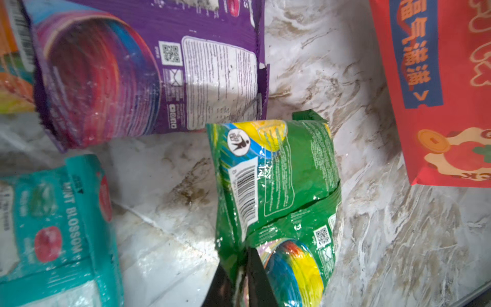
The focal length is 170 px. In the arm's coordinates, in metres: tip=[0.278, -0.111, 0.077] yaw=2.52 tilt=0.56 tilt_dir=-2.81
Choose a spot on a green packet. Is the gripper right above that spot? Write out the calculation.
Green packet: at (275, 161)
Spot straight below the gripper: (218, 218)
Gap right in the picture: about 0.015 m
Gap up in the picture: about 0.050 m
Picture right, in the arm's axes = (cos(yaw), sin(yaw)) = (cos(2.52), sin(2.52)) = (-0.813, 0.582)
Picture up, in the arm's axes = (-sin(yaw), cos(yaw)) = (-0.582, -0.813)
Move = gap right * picture right + gap up * picture up = 0.015 * (-0.813, 0.582) + 0.050 * (-0.582, -0.813) = (-0.041, -0.032) m
Goal = tip + move = (0.278, -0.111) + (-0.041, -0.032) = (0.237, -0.143) m
Length of the move = sqrt((-0.041)^2 + (-0.032)^2) = 0.052 m
Lined up (within 0.02 m)? 0.052 >= 0.02, so no
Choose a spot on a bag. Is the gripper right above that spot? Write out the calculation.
Bag: at (433, 34)
Spot straight below the gripper: (218, 218)
Gap right in the picture: about 0.157 m
Gap up in the picture: about 0.142 m
Picture right, in the arm's axes = (cos(yaw), sin(yaw)) = (cos(2.52), sin(2.52)) = (-0.813, 0.582)
Picture up, in the arm's axes = (-sin(yaw), cos(yaw)) = (-0.582, -0.813)
Move = gap right * picture right + gap up * picture up = 0.157 * (-0.813, 0.582) + 0.142 * (-0.582, -0.813) = (-0.210, -0.024) m
Goal = tip + move = (0.278, -0.111) + (-0.210, -0.024) = (0.068, -0.135) m
Length of the move = sqrt((-0.210)^2 + (-0.024)^2) = 0.211 m
Lined up (within 0.02 m)? 0.211 >= 0.02, so no
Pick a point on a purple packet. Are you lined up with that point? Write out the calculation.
Purple packet: at (149, 66)
Spot straight below the gripper: (218, 218)
Gap right in the picture: about -0.048 m
Gap up in the picture: about 0.100 m
Picture right, in the arm's axes = (cos(yaw), sin(yaw)) = (cos(2.52), sin(2.52)) = (-0.813, 0.582)
Picture up, in the arm's axes = (-sin(yaw), cos(yaw)) = (-0.582, -0.813)
Move = gap right * picture right + gap up * picture up = -0.048 * (-0.813, 0.582) + 0.100 * (-0.582, -0.813) = (-0.019, -0.109) m
Goal = tip + move = (0.278, -0.111) + (-0.019, -0.109) = (0.259, -0.220) m
Length of the move = sqrt((-0.019)^2 + (-0.109)^2) = 0.111 m
Lined up (within 0.02 m)? 0.111 >= 0.02, so no
